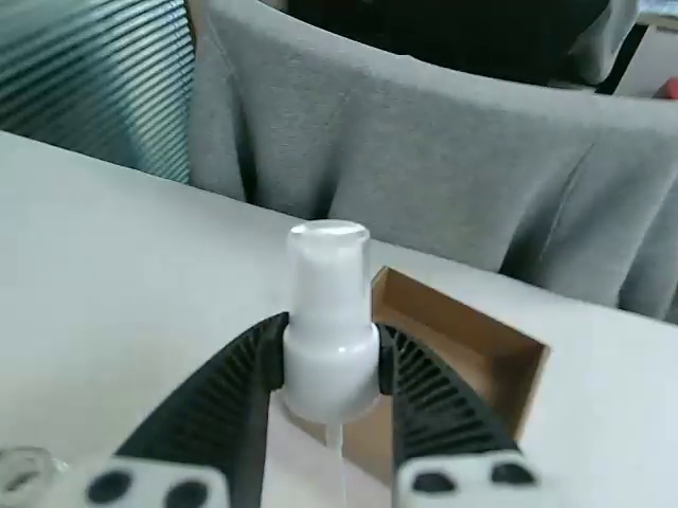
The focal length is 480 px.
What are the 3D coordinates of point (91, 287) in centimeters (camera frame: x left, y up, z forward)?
(22.4, -2.9, 42.1)

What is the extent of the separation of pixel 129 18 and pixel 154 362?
2.916 ft

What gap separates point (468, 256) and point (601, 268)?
12.3 cm

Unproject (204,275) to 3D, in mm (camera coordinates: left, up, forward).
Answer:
(133, -20, 445)

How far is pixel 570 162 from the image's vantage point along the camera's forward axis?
40.9cm

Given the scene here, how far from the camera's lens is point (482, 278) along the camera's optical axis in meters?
0.49

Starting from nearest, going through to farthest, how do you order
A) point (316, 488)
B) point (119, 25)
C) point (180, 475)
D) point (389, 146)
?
point (180, 475) < point (316, 488) < point (389, 146) < point (119, 25)

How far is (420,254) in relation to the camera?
49.9cm

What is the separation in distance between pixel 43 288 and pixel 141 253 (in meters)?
0.08

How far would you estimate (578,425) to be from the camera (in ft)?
1.28

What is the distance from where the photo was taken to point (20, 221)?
0.46 m

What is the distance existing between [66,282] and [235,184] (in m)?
0.20

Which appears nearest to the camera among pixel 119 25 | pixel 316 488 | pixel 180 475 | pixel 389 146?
pixel 180 475

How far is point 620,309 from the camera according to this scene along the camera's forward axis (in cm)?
49.9

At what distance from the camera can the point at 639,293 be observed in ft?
1.59

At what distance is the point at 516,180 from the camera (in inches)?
16.76

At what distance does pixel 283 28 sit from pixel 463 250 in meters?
0.27

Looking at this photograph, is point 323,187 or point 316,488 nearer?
point 316,488

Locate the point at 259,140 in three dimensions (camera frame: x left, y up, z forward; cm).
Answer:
(9.1, 11.8, 49.4)

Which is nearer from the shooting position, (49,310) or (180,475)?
(180,475)

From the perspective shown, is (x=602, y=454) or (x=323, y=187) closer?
(x=602, y=454)

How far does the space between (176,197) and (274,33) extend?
0.20m

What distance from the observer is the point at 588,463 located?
0.37 m
